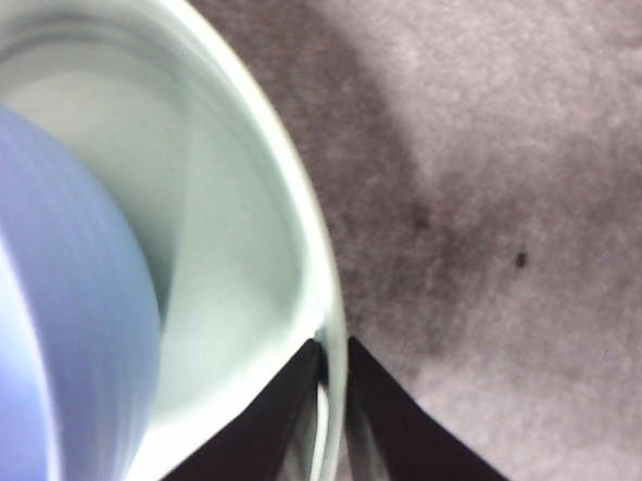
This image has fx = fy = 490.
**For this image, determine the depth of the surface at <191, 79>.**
Around 12.6 centimetres.

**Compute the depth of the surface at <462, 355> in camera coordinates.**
Around 12.1 centimetres.

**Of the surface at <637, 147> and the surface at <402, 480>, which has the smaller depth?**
The surface at <402, 480>.

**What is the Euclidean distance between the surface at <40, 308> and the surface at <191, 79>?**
Around 7.1 centimetres.

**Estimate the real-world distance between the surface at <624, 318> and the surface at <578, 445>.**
Around 3.3 centimetres.

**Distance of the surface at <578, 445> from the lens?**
Around 11.5 centimetres.

